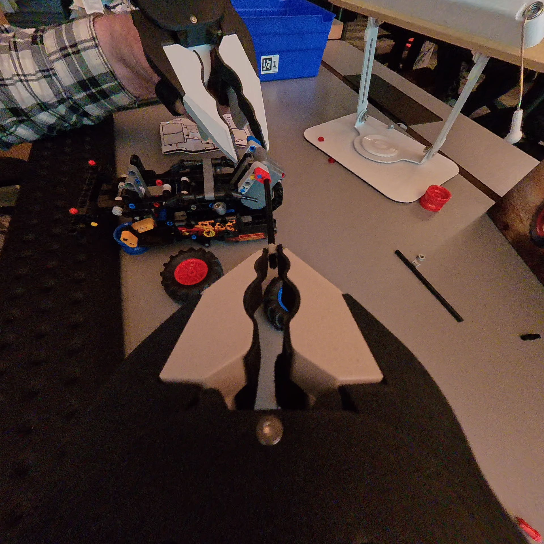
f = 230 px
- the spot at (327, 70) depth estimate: 22.8 inches.
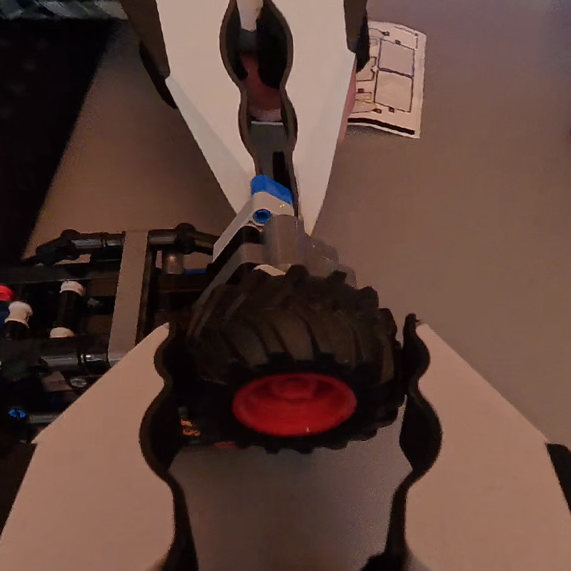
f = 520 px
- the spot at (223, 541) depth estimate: 7.4 inches.
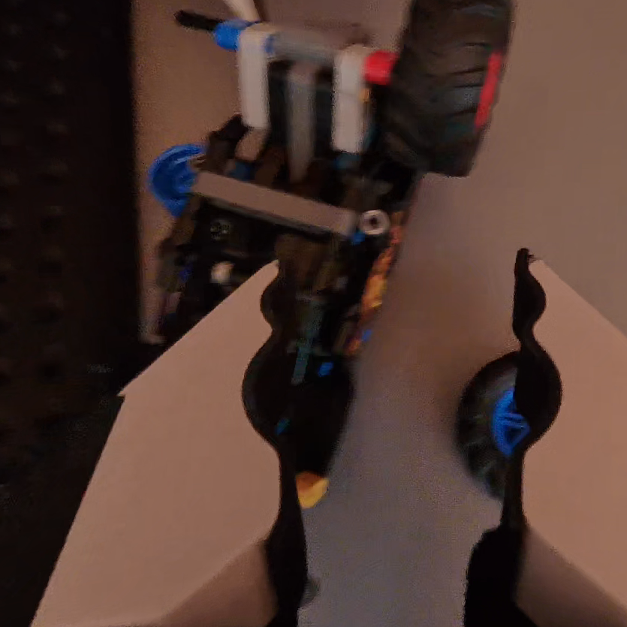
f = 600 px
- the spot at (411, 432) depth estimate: 9.1 inches.
